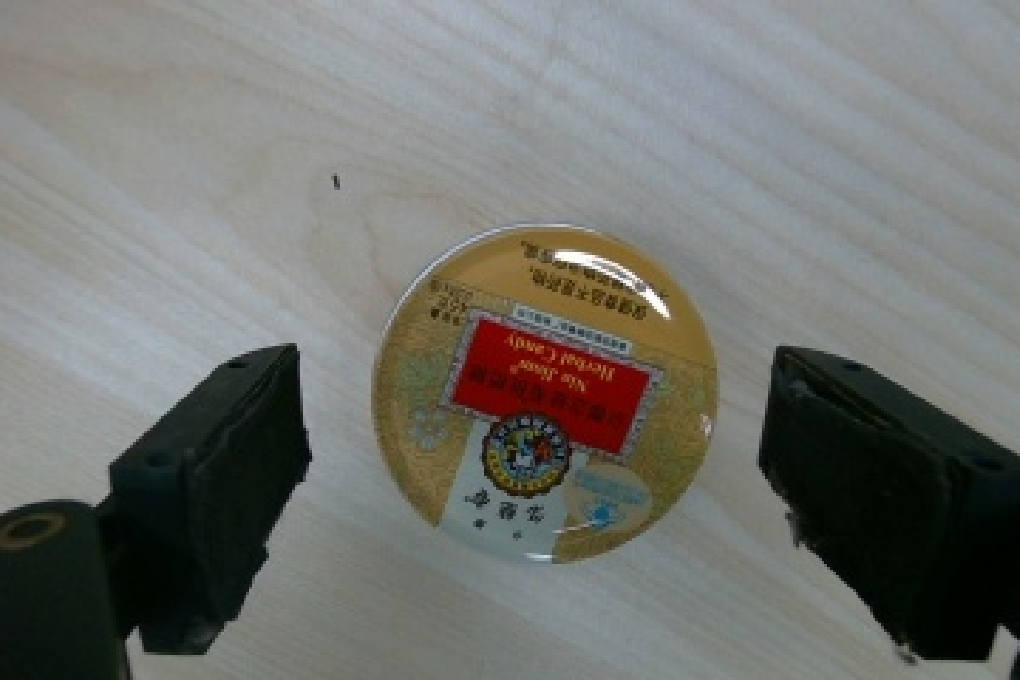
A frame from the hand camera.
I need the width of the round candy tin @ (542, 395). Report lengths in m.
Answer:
0.068 meters.
